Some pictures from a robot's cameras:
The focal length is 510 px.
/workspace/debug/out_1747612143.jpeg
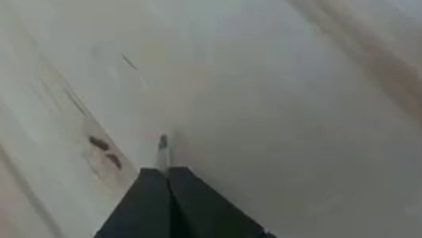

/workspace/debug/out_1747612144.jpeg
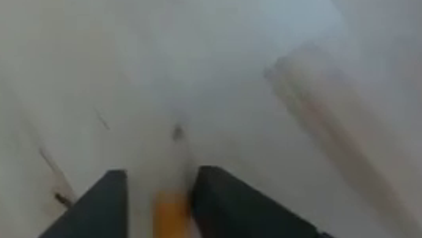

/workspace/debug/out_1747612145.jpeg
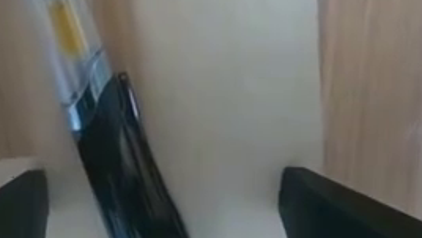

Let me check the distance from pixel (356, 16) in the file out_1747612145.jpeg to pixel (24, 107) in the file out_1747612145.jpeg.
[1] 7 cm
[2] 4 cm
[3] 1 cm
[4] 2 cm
1
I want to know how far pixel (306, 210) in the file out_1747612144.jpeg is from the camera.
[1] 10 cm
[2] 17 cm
1
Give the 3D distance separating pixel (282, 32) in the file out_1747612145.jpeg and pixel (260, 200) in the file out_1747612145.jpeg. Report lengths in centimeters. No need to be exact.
4 cm
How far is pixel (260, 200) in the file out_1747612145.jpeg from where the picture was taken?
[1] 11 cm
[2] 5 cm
1
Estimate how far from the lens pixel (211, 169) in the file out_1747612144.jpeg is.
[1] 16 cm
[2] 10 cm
2
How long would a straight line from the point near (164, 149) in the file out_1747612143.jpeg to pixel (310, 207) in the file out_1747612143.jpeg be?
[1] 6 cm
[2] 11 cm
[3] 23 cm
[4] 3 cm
4
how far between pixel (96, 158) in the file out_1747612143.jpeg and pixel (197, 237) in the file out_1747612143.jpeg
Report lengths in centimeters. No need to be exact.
3 cm
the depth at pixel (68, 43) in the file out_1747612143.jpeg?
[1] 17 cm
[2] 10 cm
2
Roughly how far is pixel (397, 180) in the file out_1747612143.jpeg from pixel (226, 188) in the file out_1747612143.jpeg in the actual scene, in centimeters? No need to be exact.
3 cm
